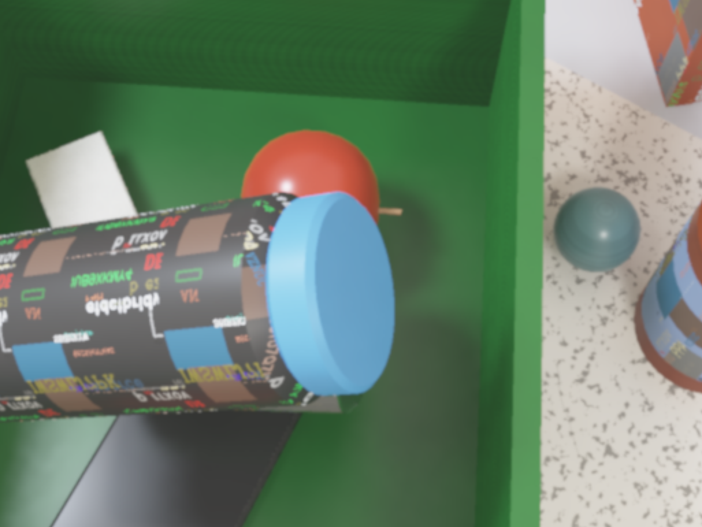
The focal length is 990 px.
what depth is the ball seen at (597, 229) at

About 44.1 cm.

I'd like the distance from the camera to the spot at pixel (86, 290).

About 29.0 cm.

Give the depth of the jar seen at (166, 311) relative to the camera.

About 27.8 cm.

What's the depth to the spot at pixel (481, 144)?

About 50.1 cm.

